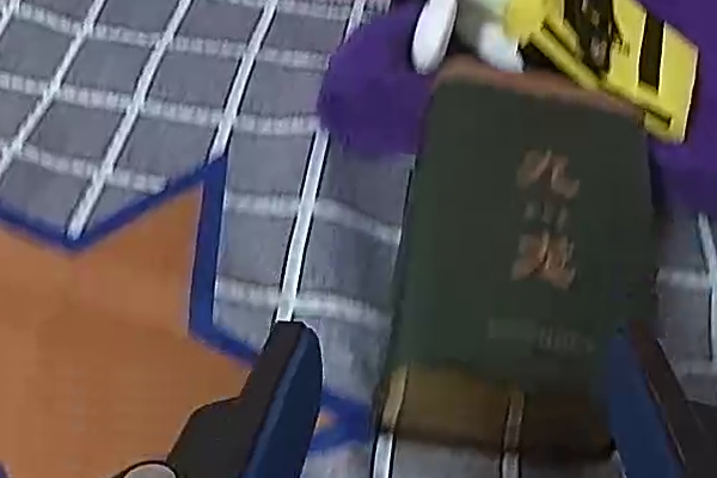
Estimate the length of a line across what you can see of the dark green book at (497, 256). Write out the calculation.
Actual size ≈ 7.6 cm
Endpoints: (402, 241), (653, 281)
Size in the image = √((653 - 402)² + (281 - 241)²) = 254 px
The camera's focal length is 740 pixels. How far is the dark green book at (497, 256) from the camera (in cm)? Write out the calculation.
Distance from the camera = focal length · actual size / size in the image = 740 · 7.6 / 254 = 22.1 cm
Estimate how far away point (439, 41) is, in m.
0.309
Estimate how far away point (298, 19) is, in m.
0.344
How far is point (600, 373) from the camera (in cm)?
19.1
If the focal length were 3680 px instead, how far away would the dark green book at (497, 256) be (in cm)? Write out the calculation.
Distance from the camera = focal length · actual size / size in the image = 3680 · 7.6 / 254 = 110.1 cm
